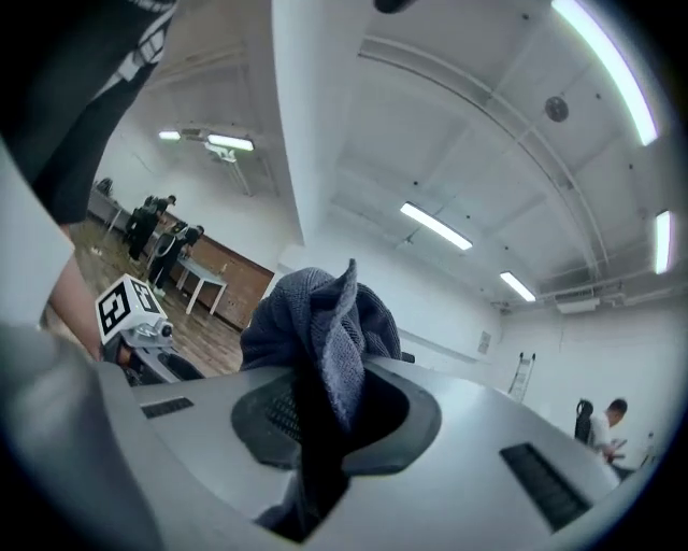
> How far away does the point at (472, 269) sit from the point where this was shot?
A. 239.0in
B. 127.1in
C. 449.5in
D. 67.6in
B
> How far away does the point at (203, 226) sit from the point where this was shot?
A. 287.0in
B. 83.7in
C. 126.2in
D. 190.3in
C
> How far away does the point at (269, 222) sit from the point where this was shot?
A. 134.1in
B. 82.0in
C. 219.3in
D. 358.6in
A
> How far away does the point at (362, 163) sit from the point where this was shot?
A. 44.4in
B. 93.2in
B
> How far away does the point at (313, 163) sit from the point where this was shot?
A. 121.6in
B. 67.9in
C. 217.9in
B
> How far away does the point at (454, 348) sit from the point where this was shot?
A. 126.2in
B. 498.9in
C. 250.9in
A
